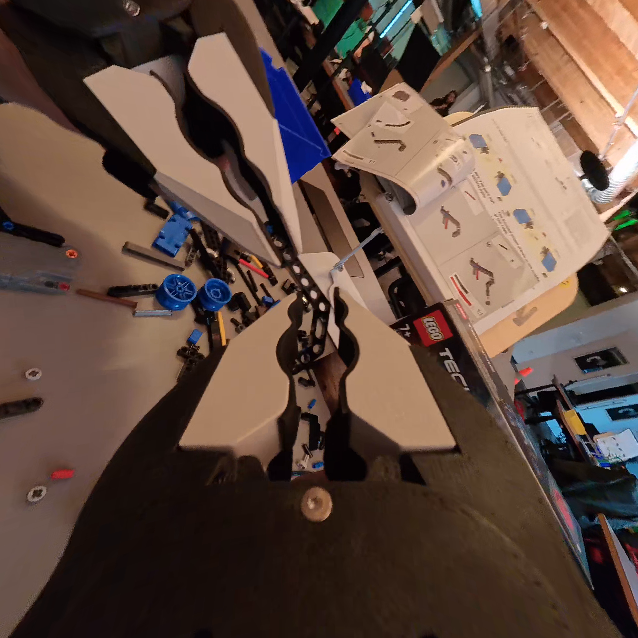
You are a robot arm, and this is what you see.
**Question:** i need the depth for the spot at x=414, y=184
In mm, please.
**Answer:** around 328 mm

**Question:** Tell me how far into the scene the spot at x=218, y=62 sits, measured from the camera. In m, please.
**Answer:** around 0.120 m

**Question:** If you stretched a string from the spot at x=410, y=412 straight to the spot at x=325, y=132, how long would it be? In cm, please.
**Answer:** around 289.8 cm

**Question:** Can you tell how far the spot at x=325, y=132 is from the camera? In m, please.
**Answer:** around 2.414 m

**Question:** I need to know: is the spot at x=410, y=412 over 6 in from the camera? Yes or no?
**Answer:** no

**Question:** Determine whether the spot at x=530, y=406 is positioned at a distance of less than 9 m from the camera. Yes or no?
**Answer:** yes

